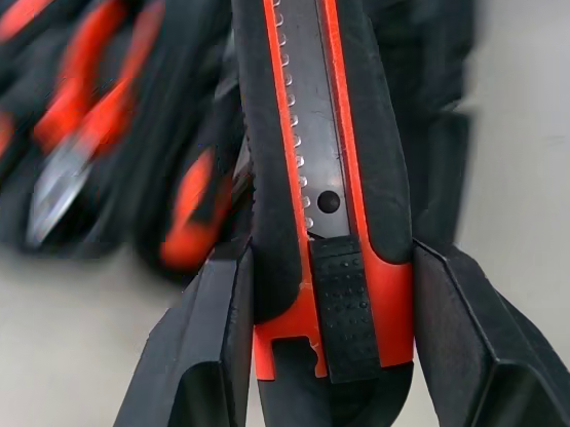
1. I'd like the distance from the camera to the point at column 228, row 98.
0.202m
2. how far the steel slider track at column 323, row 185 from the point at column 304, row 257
0.018m
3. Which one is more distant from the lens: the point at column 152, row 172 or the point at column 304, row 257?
the point at column 152, row 172
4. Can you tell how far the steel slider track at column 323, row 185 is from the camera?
0.100m
